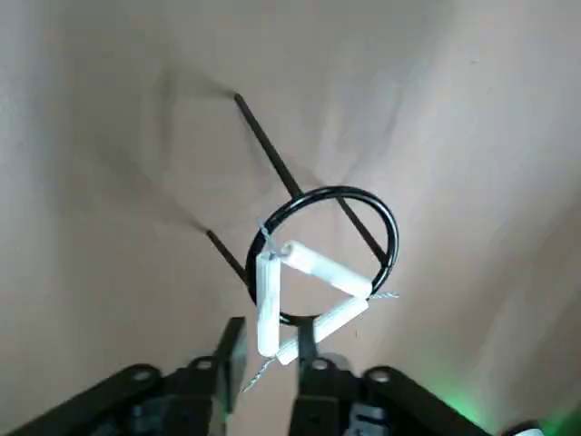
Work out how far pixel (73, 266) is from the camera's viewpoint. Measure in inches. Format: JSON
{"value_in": 10.5}
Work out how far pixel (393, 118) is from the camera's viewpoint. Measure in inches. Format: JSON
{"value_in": 11.5}
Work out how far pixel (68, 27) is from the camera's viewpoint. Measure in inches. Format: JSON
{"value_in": 7.9}
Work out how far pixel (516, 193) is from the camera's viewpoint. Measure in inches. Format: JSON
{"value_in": 15.0}
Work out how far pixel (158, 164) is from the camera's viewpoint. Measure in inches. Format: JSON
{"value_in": 9.9}
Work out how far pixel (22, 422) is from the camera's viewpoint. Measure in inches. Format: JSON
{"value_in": 12.6}
